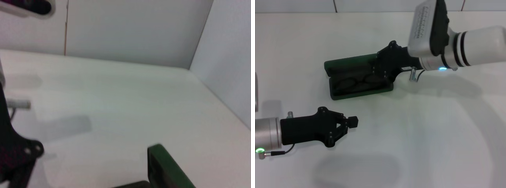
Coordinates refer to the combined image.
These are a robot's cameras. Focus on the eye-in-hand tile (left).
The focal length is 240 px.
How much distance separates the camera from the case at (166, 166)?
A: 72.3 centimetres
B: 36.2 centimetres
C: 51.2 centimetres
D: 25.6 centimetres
D: 25.6 centimetres
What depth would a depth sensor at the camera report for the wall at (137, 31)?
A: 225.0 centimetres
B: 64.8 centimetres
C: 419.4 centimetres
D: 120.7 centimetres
B: 64.8 centimetres
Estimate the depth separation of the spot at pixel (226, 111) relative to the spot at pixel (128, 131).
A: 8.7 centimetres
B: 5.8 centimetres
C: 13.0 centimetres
C: 13.0 centimetres
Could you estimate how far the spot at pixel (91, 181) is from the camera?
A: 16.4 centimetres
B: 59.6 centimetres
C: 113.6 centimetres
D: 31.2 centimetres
D: 31.2 centimetres
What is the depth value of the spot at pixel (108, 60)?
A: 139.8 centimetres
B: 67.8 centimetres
B: 67.8 centimetres
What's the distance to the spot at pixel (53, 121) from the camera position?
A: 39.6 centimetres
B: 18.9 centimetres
A: 39.6 centimetres
